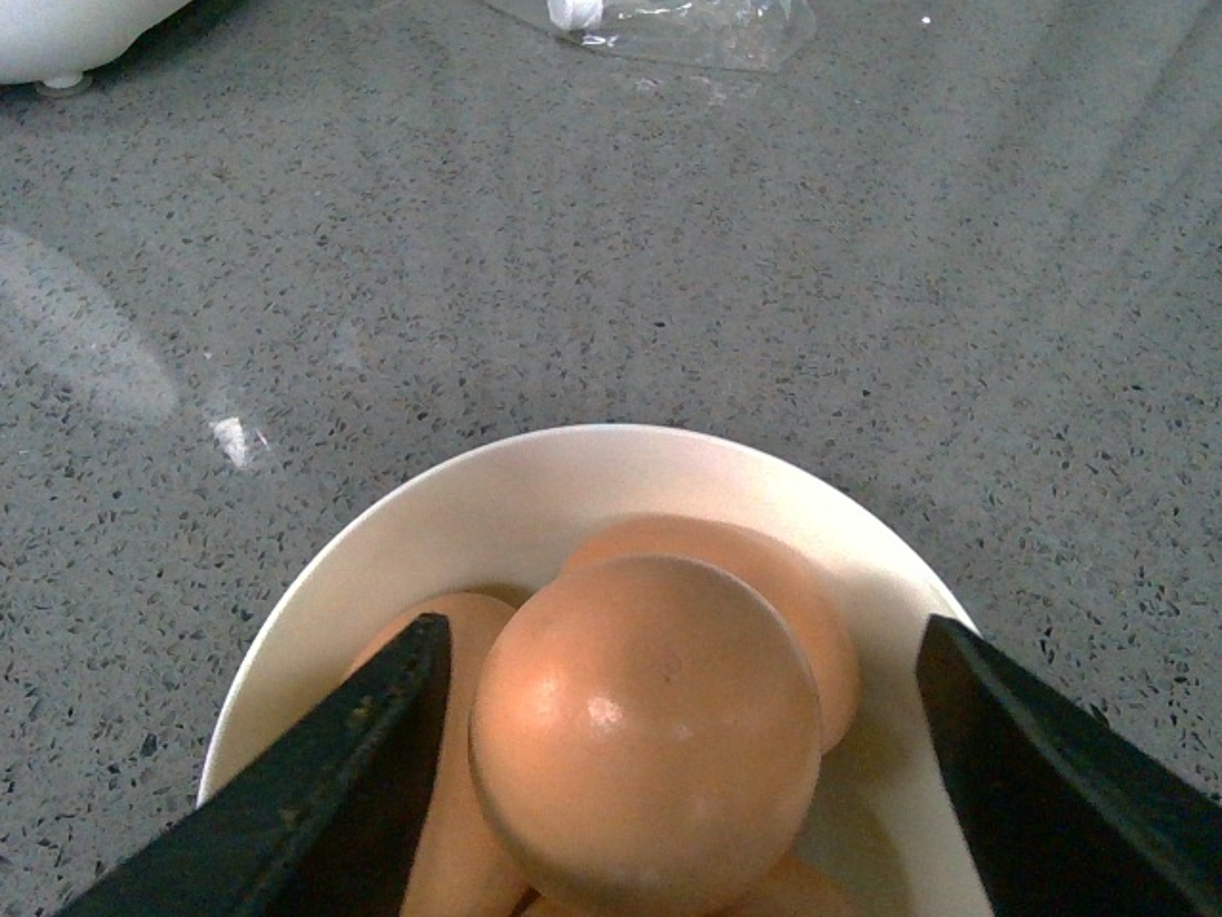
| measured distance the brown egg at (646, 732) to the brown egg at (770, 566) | 6 cm. |
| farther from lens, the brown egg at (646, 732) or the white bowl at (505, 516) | The white bowl. |
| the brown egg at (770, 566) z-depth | 13 cm. |
